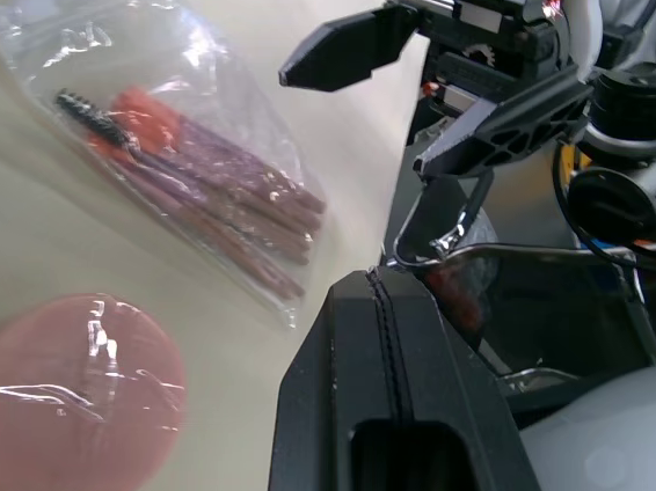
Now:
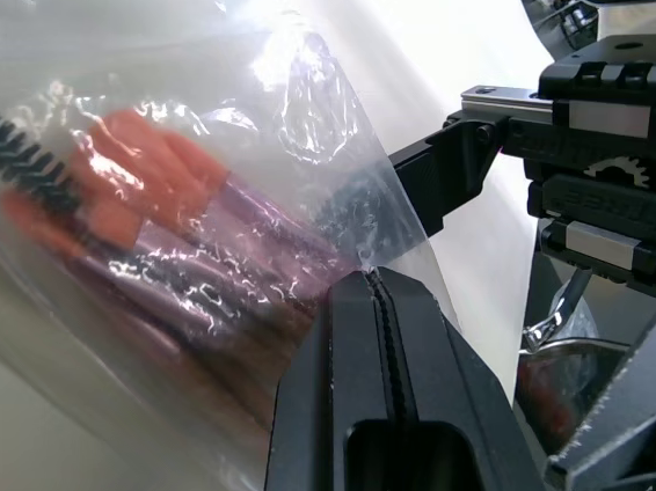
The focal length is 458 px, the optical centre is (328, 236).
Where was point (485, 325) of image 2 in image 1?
[344, 216]
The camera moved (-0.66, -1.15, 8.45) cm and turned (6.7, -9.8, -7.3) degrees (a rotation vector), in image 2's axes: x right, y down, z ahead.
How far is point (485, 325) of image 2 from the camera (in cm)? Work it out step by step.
Same point in image 1: (344, 216)
Lens distortion: small
Corrected for the turn = (344, 216) rotated by (-6.7, 9.8, 7.3) degrees = (423, 277)
Parallax in x = 423 − 485 = -62 px
Pixels from centre = 423 − 328 = 95 px
Depth = (focal length × move right − pixels from centre × move ahead) ÷ parallax = (458 × (-0.66) − 95 × 8.45) ÷ (-62) = (-302.28 − 802.75) ÷ (-62) = -1105.03 ÷ (-62) = 17.8 cm
